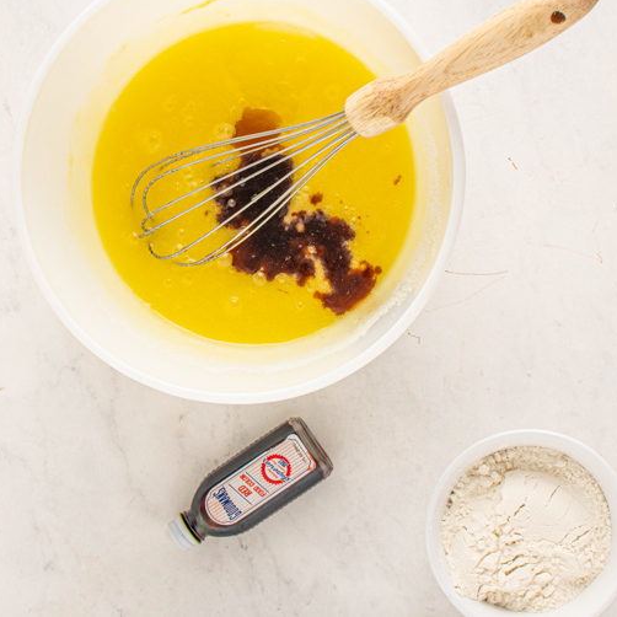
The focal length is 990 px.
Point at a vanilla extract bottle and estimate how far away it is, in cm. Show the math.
Pixel: (253, 484)
Edge pixels: (173, 538), (316, 441)
Apparent size = sqrt((316 - 173)**2 + (538 - 441)**2) = 173 px
Physical size ~ 10.4 cm
Distance = focal length * physical size / apparent size = 990 * 10.4 / 173 = 59.5 cm
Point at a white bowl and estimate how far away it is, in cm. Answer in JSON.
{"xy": [81, 121], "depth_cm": 61.0}
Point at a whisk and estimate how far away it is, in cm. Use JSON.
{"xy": [343, 127], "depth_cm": 58.0}
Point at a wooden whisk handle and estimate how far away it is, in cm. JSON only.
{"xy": [472, 55], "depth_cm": 45.3}
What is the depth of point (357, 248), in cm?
61.1
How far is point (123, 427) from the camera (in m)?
0.63
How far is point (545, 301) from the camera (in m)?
0.62
